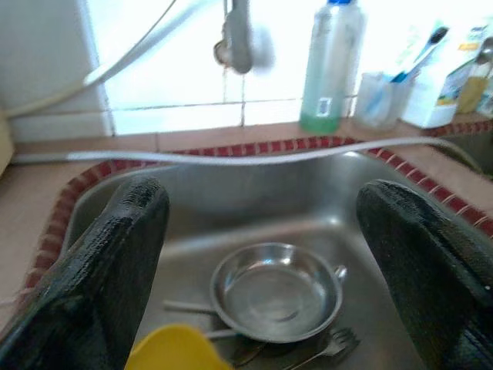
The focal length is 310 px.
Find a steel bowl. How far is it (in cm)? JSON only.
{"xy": [276, 292], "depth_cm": 42.1}
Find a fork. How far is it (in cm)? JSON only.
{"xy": [343, 341], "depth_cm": 36.8}
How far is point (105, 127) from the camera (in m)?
0.43
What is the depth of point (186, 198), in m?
0.42
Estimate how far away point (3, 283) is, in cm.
23.1
